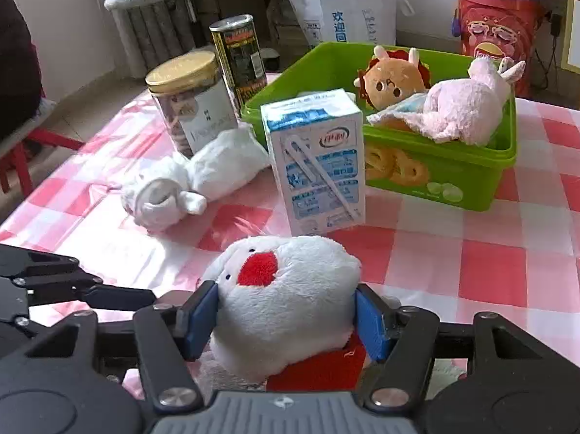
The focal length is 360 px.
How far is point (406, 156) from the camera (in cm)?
27.5
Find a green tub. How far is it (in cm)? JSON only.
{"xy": [456, 174], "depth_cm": 26.3}
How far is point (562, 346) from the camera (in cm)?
17.4
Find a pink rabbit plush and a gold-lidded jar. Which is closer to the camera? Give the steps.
Pink rabbit plush: pixel (462, 109), depth ≈ 22.9 cm
Gold-lidded jar: pixel (187, 87), depth ≈ 34.4 cm
Comparison: 22.9 < 34.4
Closer: pink rabbit plush
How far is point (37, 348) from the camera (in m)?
0.065
